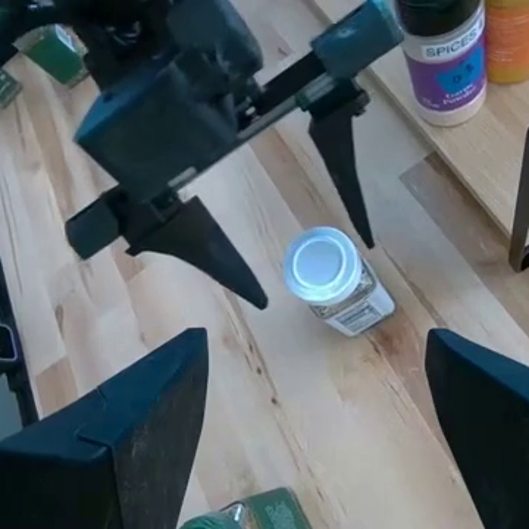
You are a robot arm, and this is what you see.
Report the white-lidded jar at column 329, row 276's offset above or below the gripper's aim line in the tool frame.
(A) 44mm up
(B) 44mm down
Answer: (B)
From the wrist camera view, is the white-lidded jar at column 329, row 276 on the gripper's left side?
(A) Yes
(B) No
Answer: (B)
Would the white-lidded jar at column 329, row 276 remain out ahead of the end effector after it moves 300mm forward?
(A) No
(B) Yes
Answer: (A)
